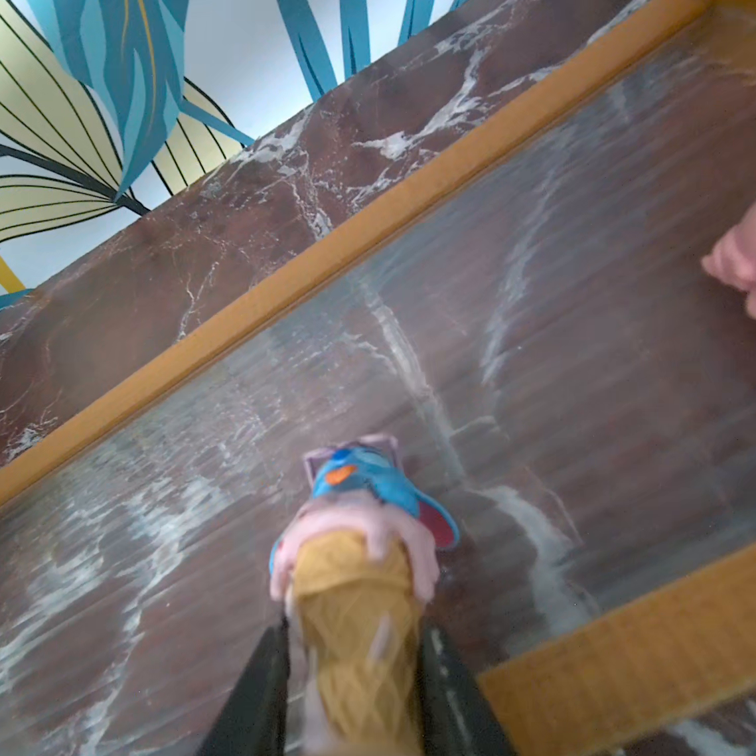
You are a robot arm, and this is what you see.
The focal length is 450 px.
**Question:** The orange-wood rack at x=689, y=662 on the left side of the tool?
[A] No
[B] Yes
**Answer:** A

